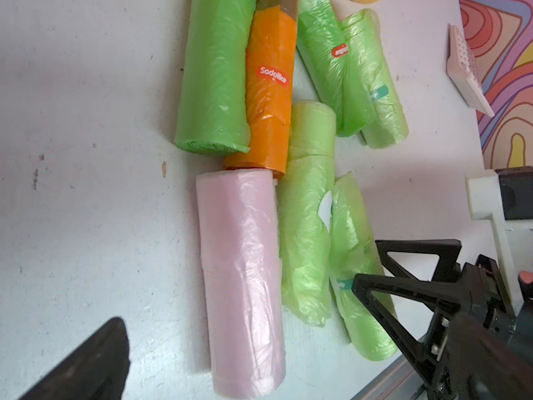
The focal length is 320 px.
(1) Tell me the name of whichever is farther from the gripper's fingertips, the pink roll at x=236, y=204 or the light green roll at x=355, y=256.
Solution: the light green roll
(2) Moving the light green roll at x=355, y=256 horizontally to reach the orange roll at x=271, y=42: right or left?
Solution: left
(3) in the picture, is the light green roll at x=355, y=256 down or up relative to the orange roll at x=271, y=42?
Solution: down
